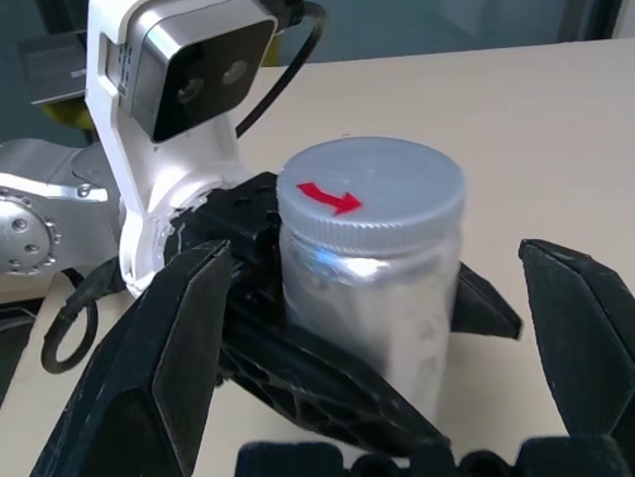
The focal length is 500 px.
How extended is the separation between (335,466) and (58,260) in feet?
0.802

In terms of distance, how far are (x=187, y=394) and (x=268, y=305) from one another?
67 mm

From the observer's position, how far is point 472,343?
290 mm

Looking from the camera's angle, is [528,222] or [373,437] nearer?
[373,437]

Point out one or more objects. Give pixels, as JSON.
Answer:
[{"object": "bottle", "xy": [377, 268]}]

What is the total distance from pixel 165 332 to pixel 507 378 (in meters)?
0.231

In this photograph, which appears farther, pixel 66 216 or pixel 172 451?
pixel 66 216

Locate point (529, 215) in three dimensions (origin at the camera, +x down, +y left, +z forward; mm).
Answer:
(-18, -168, 392)

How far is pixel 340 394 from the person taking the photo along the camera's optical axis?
0.135m

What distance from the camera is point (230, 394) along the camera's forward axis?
10.91 inches

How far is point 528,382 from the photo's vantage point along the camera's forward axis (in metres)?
0.264

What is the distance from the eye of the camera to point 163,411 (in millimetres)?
79

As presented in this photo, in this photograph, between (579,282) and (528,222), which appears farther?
(528,222)

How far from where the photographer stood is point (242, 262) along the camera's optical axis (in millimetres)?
164

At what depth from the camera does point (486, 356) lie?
281mm

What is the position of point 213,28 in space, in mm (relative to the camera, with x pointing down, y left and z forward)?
(-59, 29, 141)

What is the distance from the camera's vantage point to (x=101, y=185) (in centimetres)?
24.1

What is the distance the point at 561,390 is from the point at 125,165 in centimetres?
15.1
